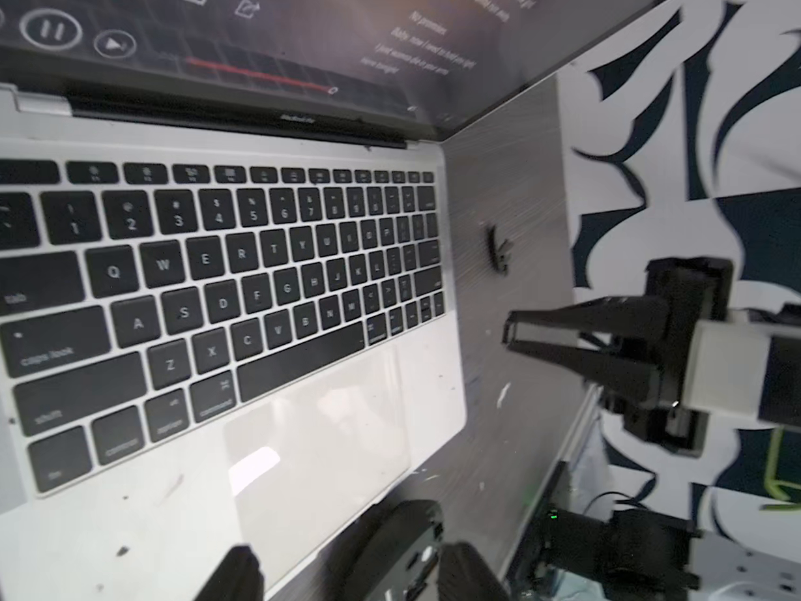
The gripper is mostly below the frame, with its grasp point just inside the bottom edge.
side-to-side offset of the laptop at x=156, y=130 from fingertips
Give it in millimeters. left 73 millimeters
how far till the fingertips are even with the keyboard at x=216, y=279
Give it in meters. 0.117 meters
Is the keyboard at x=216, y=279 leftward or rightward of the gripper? left
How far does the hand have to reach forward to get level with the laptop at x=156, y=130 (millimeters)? 120 millimeters
